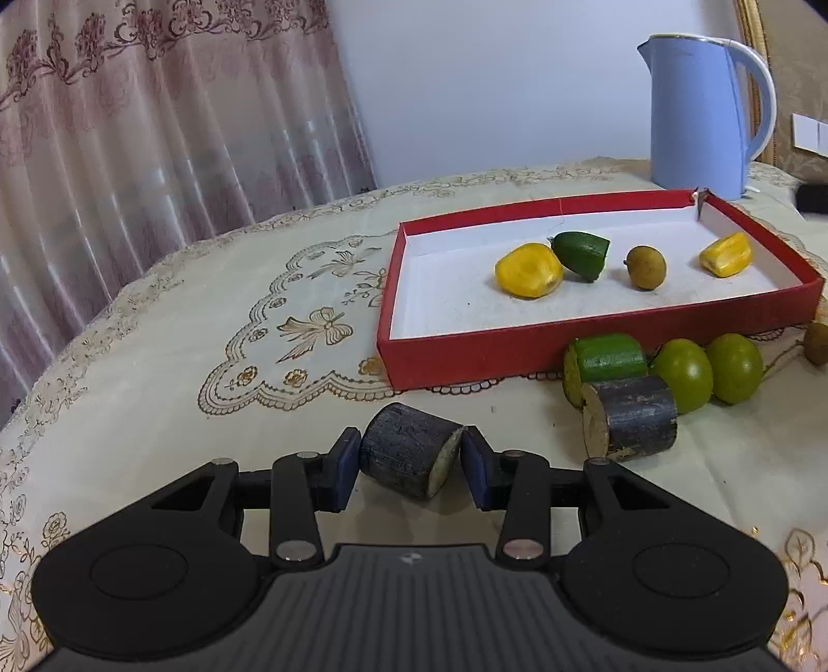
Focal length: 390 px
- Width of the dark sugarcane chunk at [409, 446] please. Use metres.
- Probably around 0.035 m.
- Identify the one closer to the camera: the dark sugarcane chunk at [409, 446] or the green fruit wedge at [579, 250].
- Pretty sure it's the dark sugarcane chunk.
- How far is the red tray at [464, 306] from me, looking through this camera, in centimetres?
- The camera is 26.6 cm from the red tray at [464, 306].
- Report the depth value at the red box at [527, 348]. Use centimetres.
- Estimated at 18.7 cm.
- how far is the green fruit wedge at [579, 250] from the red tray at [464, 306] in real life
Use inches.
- That's roughly 3.5 in.
